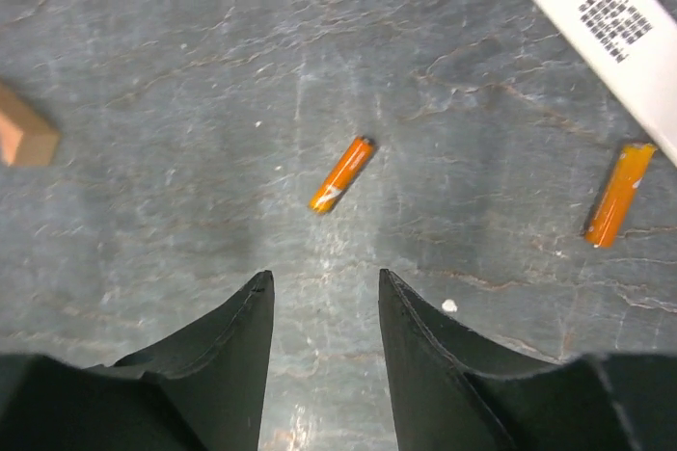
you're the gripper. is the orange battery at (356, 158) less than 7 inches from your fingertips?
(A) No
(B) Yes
(B)
